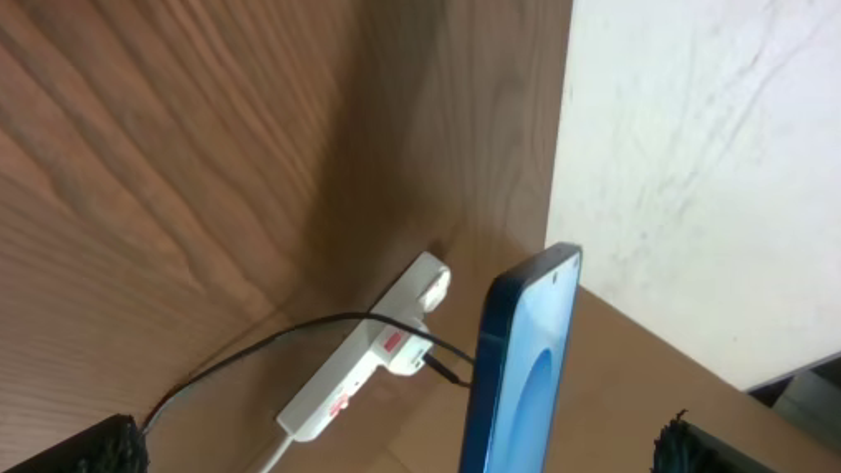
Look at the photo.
* **the phone left-right relation to gripper:** right
* **remaining TCP advance to the phone (centimeters):** 4.1
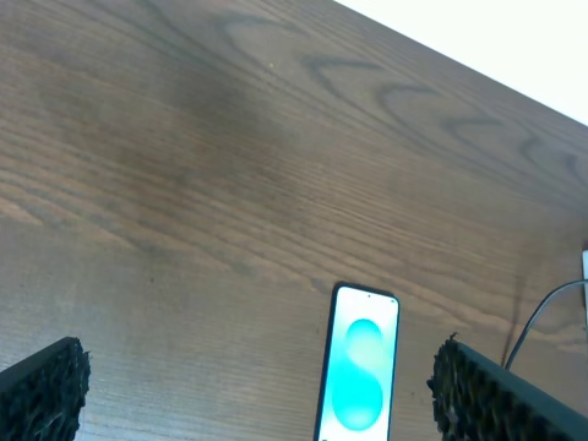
* **the phone left-right relation to gripper:** right
* **remaining TCP advance to the phone (centimeters):** 20.3
